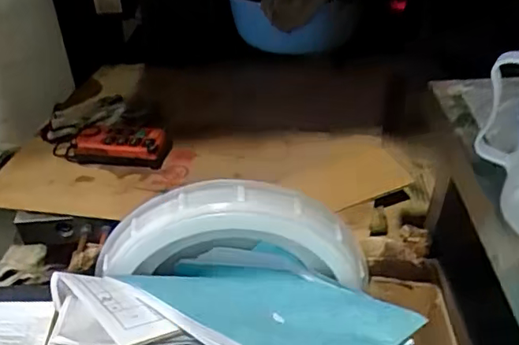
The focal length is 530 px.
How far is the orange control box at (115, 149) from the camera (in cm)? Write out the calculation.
Edges: (72, 141), (170, 149)
Actual size ~ 17.4 cm
Size in the image = sqrt((170 - 72)**2 + (149 - 141)**2) = 98 px
Distance from the camera = focal length * actual size / size in the image = 530 * 17.4 / 98 = 94.1 cm
